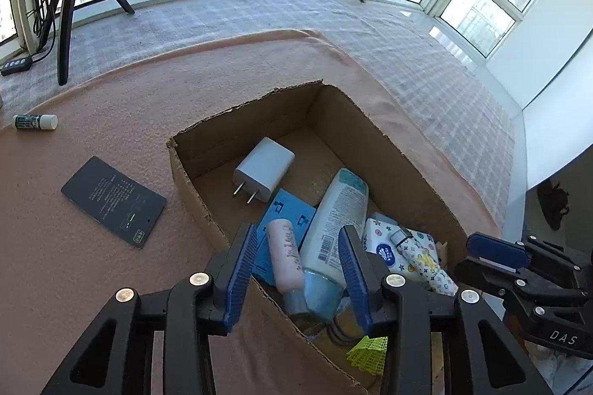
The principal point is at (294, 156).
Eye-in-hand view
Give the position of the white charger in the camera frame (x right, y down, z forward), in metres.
-0.028, 0.006, 0.209

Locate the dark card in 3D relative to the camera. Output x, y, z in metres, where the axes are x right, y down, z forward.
-0.155, 0.033, 0.177

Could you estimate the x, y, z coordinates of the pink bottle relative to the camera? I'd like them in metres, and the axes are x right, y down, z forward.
-0.010, 0.064, 0.174

